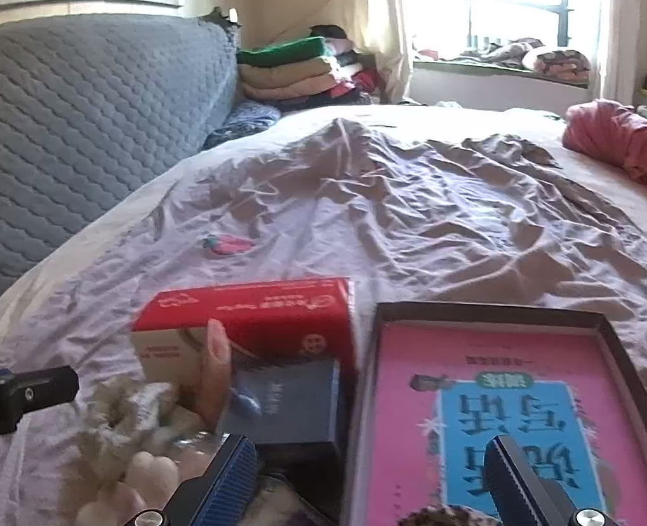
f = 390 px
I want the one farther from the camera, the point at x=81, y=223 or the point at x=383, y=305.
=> point at x=81, y=223
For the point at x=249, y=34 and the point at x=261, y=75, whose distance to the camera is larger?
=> point at x=249, y=34
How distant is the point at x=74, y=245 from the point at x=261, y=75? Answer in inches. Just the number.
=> 56.5
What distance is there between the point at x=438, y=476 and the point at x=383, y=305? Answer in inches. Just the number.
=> 6.3
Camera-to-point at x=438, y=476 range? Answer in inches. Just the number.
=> 8.6
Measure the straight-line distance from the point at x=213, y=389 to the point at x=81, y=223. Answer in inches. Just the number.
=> 29.0
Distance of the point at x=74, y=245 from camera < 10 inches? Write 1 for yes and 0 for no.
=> 0
